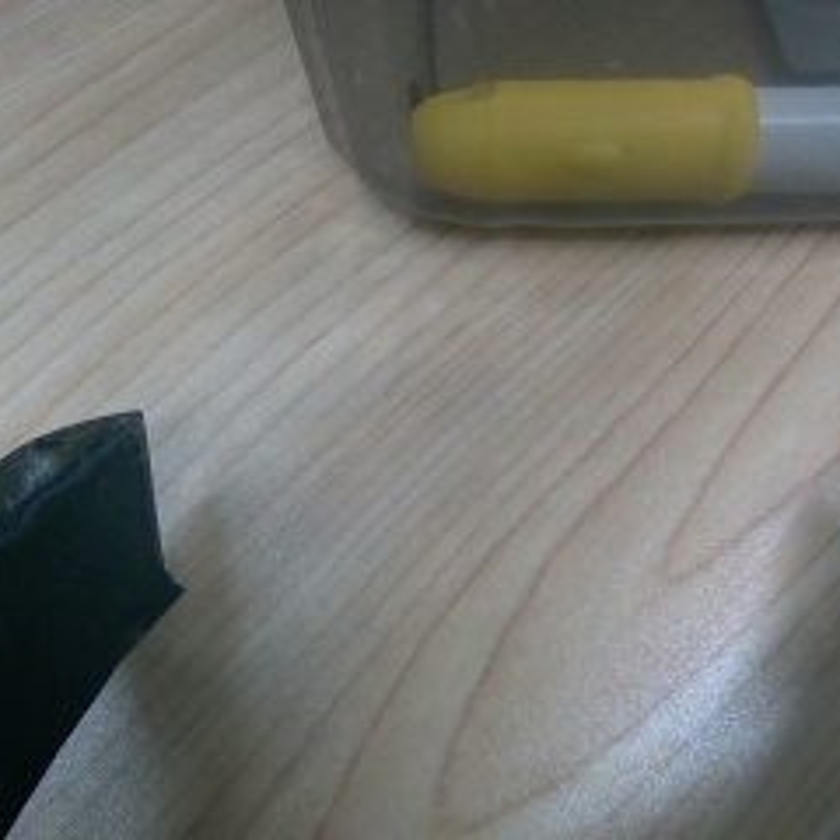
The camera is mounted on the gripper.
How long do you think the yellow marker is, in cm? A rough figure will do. 5
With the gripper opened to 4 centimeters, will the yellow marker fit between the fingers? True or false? true
